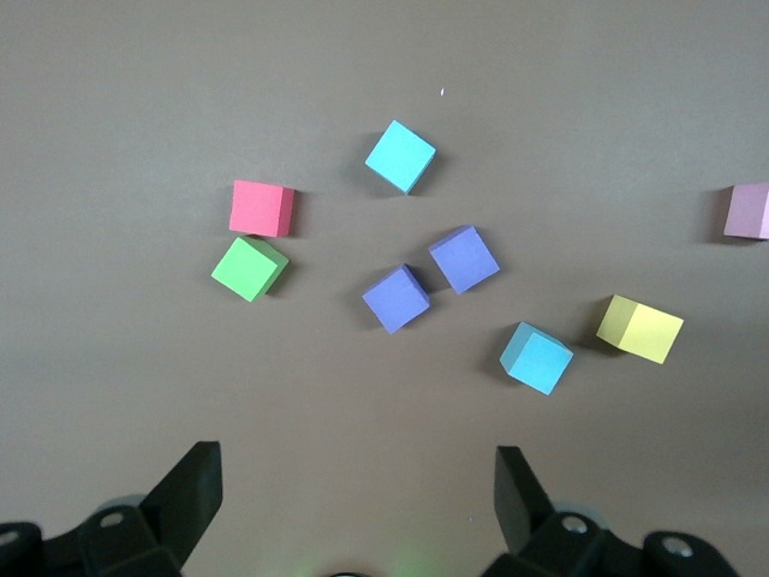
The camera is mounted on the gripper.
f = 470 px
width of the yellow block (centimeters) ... 5.7
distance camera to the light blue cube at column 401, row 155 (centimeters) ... 53.6
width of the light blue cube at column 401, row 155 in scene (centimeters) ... 6.1
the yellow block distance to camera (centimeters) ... 55.6
